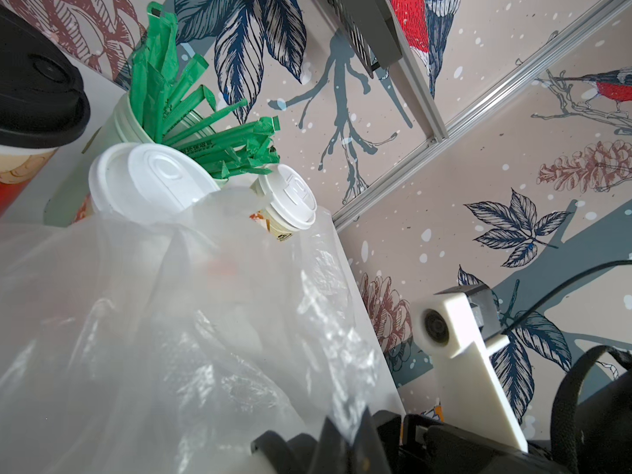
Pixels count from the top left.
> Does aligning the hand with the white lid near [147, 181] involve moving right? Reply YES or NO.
NO
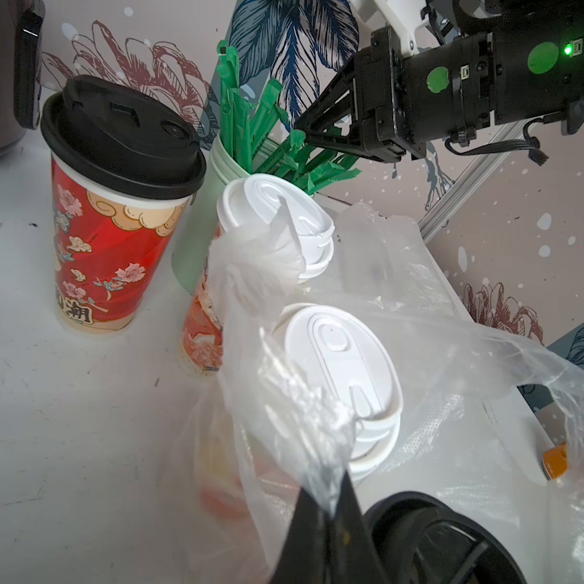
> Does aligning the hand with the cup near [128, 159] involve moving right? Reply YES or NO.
NO
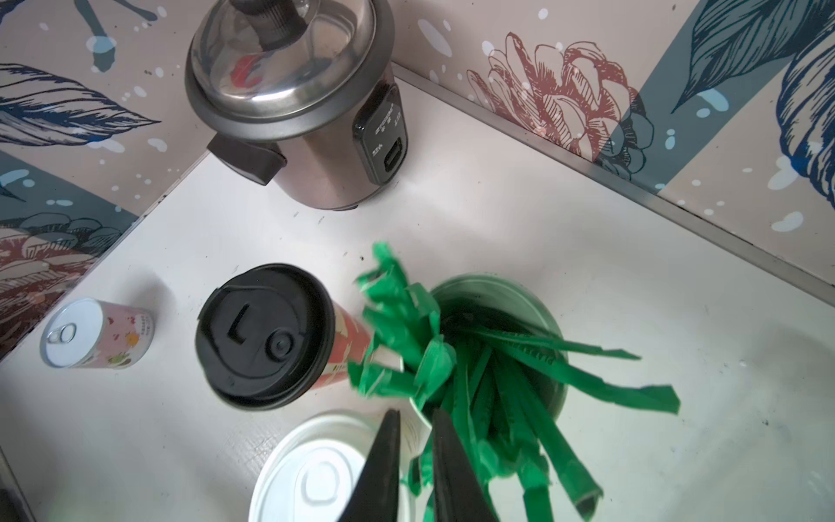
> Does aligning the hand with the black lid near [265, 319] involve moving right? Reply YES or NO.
NO
